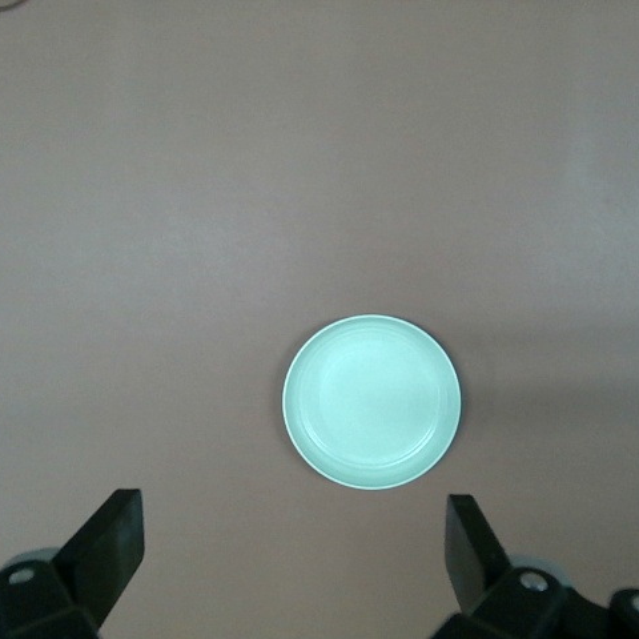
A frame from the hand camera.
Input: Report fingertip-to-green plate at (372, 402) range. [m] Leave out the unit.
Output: 0.443
